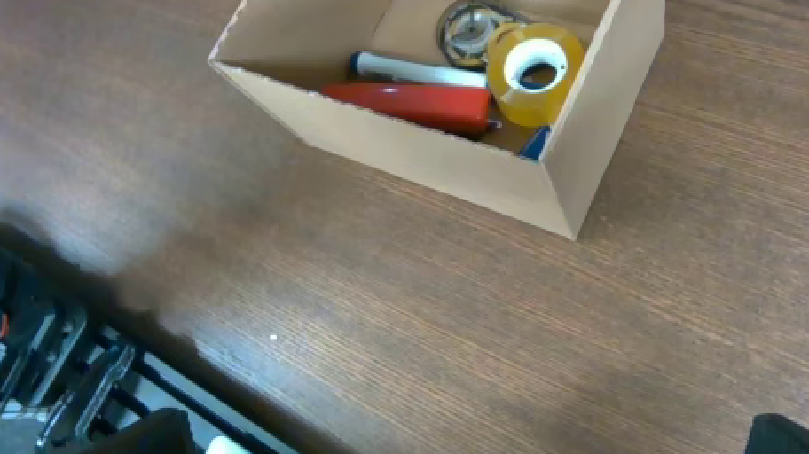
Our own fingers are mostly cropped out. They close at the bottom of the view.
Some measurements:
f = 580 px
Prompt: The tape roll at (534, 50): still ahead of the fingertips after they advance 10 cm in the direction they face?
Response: Yes.

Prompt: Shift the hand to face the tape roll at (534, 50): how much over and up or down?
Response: 3.3 cm to the right; 2.7 cm up.

